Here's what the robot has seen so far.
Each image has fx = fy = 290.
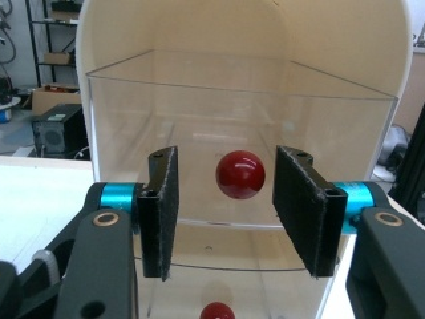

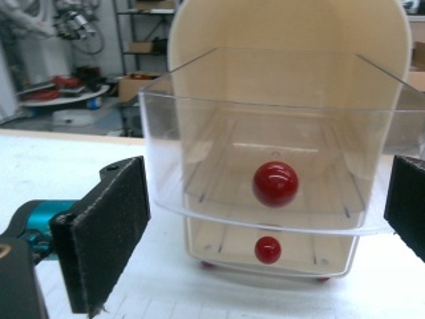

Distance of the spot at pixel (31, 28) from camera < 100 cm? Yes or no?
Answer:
no
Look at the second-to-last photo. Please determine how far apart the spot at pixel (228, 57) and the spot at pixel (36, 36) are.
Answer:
333.6 cm
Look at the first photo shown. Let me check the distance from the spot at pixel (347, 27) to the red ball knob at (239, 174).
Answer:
10.3 cm
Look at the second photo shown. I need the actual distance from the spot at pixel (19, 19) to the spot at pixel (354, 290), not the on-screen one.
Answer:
338.5 cm
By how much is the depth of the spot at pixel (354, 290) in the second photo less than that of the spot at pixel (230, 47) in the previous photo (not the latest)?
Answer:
5.0 cm
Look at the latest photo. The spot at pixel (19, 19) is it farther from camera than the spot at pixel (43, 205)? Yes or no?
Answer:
yes
